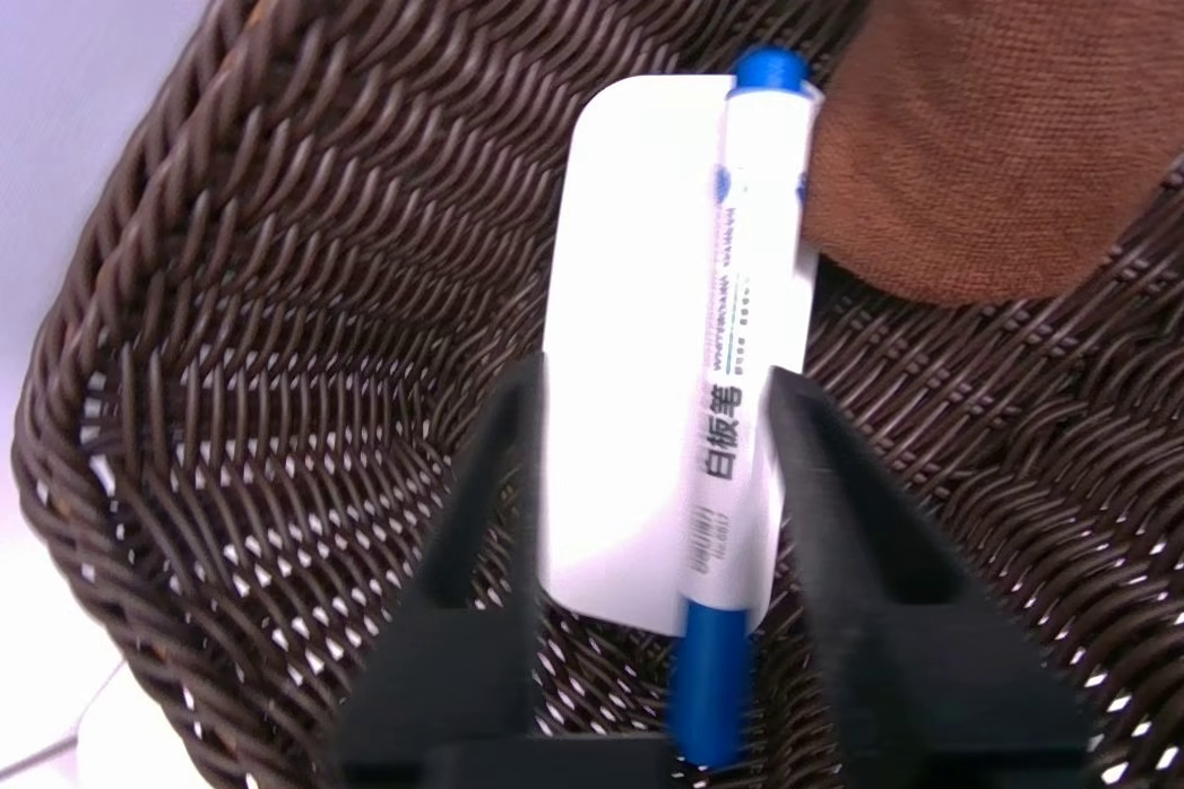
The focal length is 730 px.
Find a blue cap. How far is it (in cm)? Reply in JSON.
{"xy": [713, 651], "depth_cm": 16.6}
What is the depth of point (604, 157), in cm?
16.6
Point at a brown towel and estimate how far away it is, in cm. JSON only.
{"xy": [1014, 109], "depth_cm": 11.1}
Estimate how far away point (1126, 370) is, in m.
0.16
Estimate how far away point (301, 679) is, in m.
0.16
